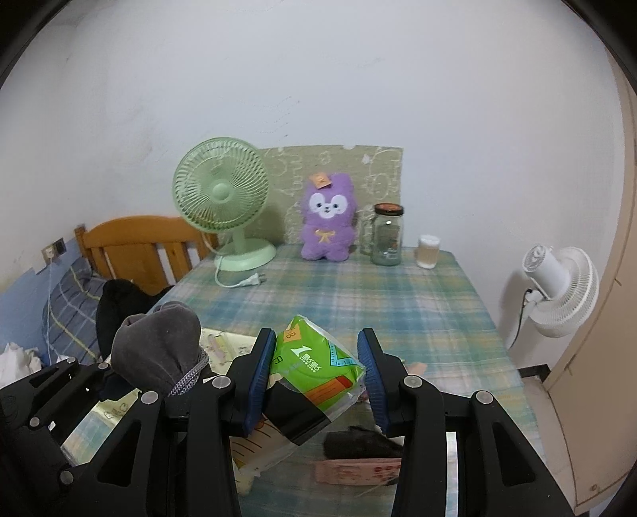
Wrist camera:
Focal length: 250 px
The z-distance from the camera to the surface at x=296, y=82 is 19.4 inches.
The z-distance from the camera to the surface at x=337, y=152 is 22.8 inches.
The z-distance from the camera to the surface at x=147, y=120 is 22.3 inches.
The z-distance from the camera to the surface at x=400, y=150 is 21.6 inches.
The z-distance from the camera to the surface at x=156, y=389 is 3.8 inches.
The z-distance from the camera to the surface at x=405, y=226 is 25.5 inches.
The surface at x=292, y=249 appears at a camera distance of 27.1 inches.
